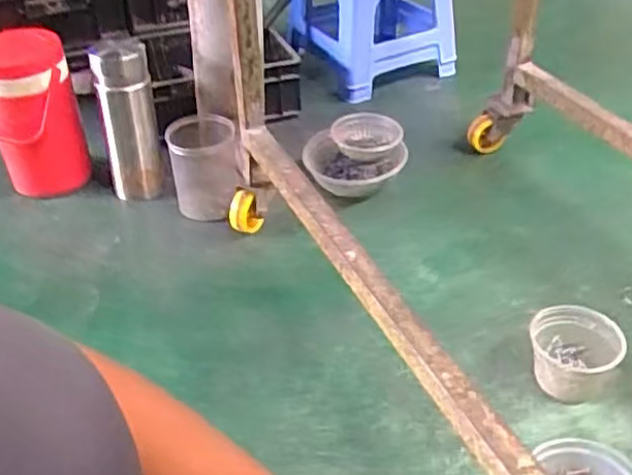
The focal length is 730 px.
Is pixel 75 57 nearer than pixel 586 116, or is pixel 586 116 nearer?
pixel 586 116

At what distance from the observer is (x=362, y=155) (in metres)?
1.195

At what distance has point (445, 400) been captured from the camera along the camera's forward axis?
0.666 m

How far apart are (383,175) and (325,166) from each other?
0.105 meters

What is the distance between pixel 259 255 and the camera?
1.063 metres

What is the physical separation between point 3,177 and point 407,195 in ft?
2.186

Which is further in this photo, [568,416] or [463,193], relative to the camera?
[463,193]

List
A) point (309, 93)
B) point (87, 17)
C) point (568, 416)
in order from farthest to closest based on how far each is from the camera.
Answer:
point (309, 93) > point (87, 17) > point (568, 416)

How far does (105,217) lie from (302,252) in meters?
0.329

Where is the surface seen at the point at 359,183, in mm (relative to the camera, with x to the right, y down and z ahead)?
(70, -86, 1156)

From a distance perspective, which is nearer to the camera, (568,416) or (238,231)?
(568,416)

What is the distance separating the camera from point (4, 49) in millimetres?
1053

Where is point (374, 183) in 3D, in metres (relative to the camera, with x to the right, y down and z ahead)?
(0.092, -0.086, 1.147)

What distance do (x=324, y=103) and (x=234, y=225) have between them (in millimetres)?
519

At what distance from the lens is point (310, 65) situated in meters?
1.540

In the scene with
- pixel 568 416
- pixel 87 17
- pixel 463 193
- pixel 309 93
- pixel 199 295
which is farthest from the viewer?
pixel 309 93

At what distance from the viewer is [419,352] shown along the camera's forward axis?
704 millimetres

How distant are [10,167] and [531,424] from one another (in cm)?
88.5

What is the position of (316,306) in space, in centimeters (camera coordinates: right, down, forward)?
(0.1, 9.2, 98.8)

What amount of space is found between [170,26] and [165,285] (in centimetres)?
63.1

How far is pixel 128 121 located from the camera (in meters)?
1.122

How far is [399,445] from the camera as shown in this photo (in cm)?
81.6

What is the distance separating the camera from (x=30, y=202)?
1.184 meters
